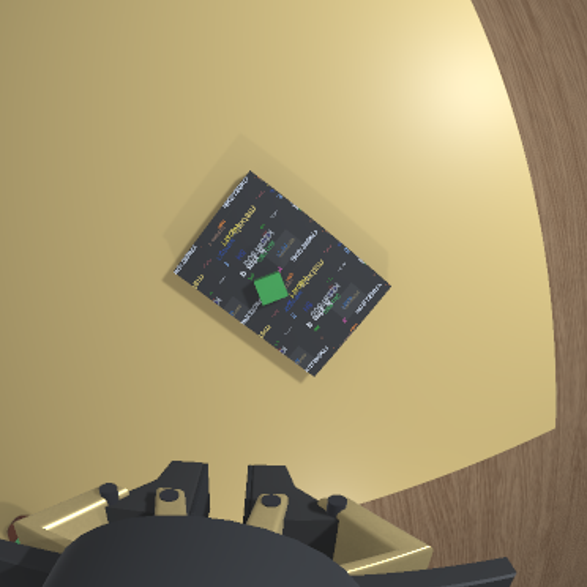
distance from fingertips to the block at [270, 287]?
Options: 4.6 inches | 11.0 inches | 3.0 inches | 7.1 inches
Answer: 11.0 inches
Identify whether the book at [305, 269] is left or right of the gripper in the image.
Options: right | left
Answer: right
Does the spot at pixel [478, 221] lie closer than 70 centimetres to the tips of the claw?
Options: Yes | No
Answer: Yes
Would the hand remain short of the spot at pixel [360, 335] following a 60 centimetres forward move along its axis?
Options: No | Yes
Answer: No
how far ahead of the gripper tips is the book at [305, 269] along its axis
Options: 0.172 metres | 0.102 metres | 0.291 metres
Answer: 0.291 metres
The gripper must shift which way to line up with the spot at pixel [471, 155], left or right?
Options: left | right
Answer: right
